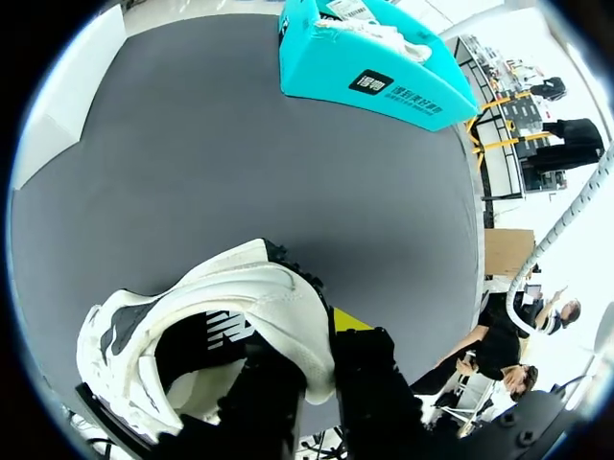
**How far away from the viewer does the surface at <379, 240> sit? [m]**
0.341m

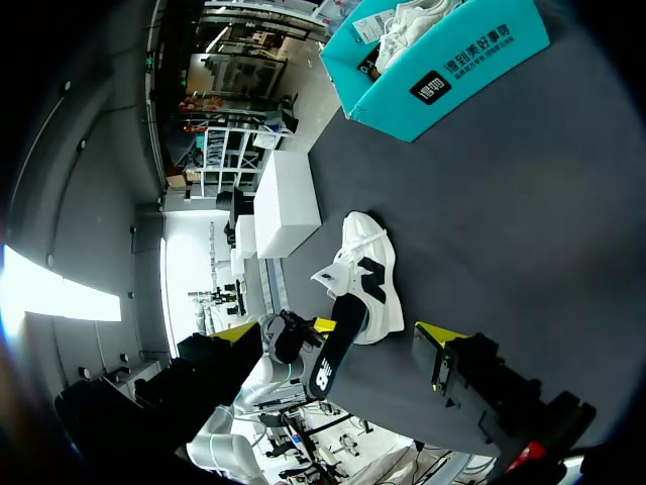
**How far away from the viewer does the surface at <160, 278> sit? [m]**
3.537m

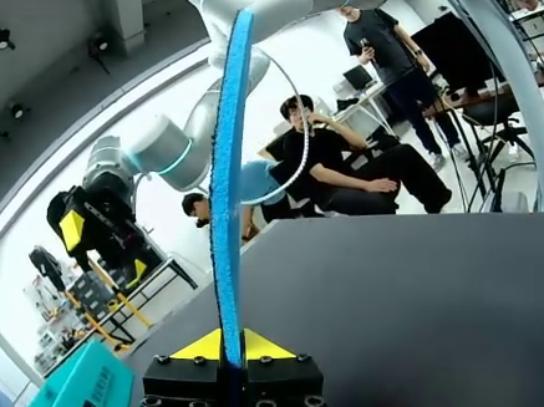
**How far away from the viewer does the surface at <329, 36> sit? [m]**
4.147m

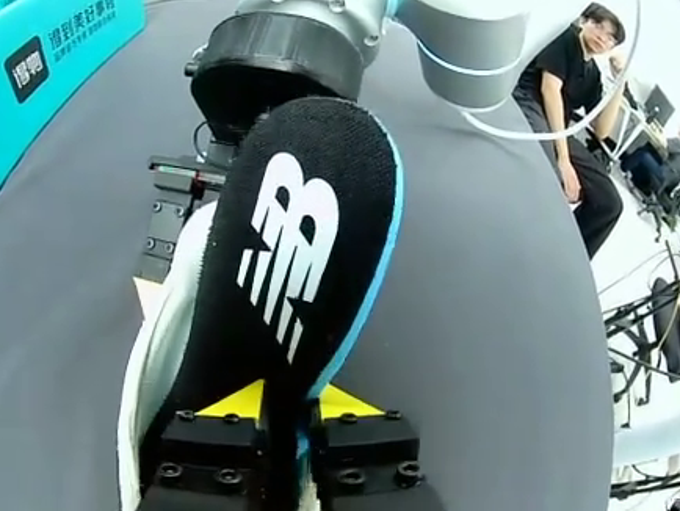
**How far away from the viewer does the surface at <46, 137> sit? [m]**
0.229m

